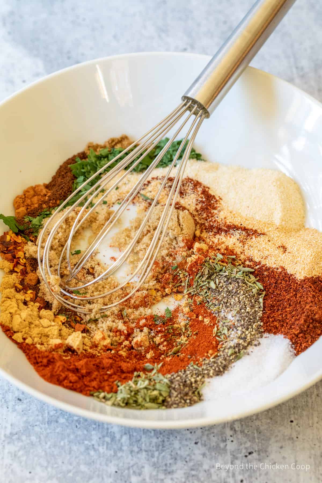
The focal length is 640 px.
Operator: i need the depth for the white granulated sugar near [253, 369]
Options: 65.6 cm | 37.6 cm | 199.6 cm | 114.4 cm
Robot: 37.6 cm
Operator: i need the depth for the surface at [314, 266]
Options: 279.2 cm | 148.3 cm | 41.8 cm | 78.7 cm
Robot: 41.8 cm
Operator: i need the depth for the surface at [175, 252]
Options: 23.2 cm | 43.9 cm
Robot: 43.9 cm
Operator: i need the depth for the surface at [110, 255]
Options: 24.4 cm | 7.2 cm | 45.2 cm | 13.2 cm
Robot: 45.2 cm
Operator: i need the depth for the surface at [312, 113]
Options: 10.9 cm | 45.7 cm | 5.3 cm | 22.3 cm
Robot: 45.7 cm
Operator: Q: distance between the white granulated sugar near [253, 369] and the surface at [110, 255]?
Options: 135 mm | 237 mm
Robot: 135 mm
